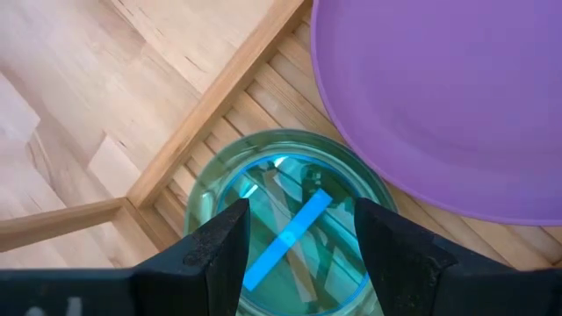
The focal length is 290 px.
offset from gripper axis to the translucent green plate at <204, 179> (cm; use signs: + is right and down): (-7, 3)
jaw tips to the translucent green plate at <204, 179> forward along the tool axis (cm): 10
